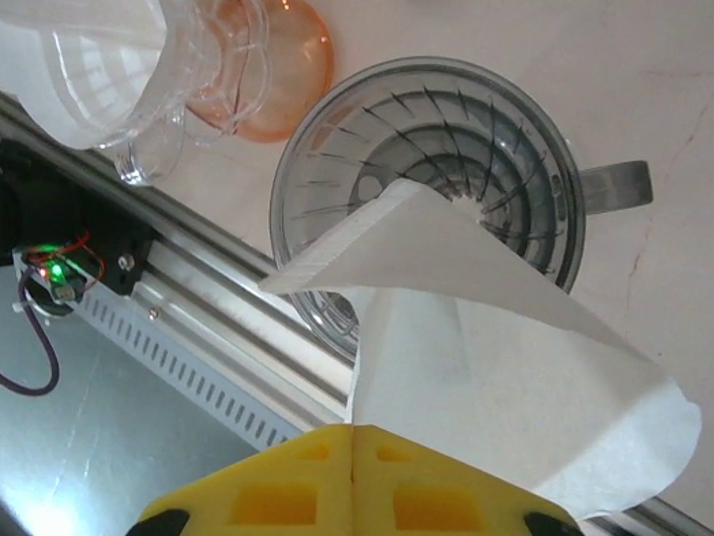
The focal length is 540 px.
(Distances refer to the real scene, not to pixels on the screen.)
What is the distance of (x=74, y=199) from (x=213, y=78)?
233 mm

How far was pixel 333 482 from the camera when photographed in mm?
70

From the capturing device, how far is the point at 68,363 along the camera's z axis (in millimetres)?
514

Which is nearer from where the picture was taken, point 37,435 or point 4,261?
point 4,261

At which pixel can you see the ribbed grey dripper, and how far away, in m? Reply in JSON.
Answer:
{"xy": [323, 176], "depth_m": 0.193}

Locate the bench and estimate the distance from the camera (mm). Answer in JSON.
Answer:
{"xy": [677, 41], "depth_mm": 294}

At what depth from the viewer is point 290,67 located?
0.381 m

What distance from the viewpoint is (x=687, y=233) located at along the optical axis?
0.305 m

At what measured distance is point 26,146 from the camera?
49.4cm

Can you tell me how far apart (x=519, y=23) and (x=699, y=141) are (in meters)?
0.123

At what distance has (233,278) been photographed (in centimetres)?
42.8

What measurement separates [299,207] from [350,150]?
0.091 feet

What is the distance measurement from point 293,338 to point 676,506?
27.2 cm

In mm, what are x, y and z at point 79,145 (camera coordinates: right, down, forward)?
(-128, -57, 243)

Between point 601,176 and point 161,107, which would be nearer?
point 601,176

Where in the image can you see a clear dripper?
(146,55)

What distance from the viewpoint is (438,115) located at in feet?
0.581

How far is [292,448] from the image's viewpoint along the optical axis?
8.0cm

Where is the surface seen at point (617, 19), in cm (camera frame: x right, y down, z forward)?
(14.9, -14.2, 30.4)

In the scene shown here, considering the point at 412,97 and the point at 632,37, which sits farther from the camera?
the point at 632,37
